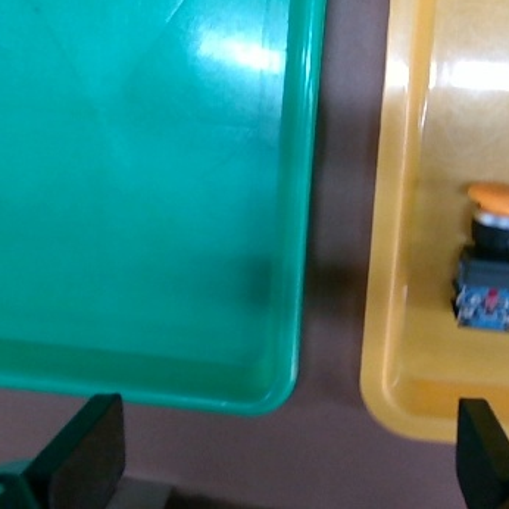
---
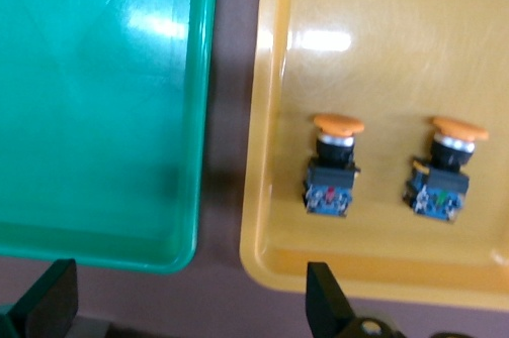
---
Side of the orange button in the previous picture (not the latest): right.
